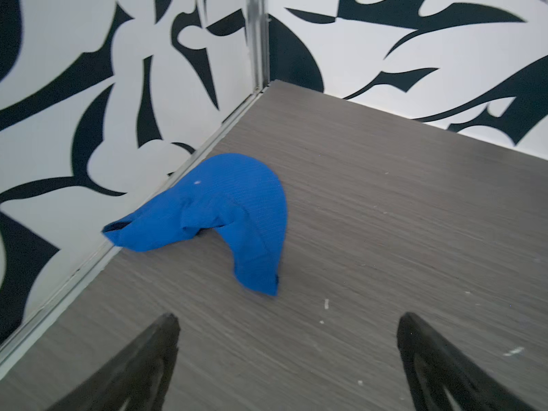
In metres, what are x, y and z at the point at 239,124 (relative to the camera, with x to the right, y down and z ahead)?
(-0.061, -0.138, 0.418)

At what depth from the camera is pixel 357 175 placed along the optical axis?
34.8 cm

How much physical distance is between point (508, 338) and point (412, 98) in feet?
1.28

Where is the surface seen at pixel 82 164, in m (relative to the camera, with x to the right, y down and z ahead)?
(-0.230, -0.047, 0.288)

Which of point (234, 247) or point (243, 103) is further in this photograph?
point (243, 103)

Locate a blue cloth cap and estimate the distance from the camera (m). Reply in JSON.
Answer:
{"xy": [219, 213], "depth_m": 0.247}

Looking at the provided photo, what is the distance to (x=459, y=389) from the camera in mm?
62

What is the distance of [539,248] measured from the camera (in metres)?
0.28

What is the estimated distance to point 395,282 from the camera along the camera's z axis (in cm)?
25.8

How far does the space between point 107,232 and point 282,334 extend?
216 mm

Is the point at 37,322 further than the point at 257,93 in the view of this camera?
No

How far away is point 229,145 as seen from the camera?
0.39 m

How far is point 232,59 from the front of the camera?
1.511 feet

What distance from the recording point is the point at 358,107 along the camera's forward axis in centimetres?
44.9

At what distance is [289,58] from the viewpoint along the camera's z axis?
49.6cm

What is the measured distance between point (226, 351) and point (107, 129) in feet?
0.93

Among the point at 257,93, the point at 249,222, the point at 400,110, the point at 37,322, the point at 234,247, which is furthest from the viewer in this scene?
the point at 257,93

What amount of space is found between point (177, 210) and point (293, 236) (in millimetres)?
138
